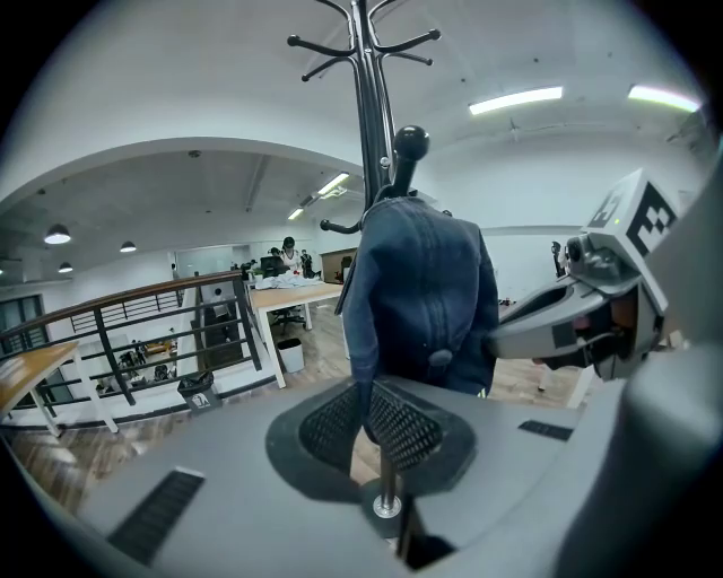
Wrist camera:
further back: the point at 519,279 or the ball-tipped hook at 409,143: the point at 519,279
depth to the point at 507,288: 8.6 feet
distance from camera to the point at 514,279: 8.2 feet
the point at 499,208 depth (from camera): 7.9 feet
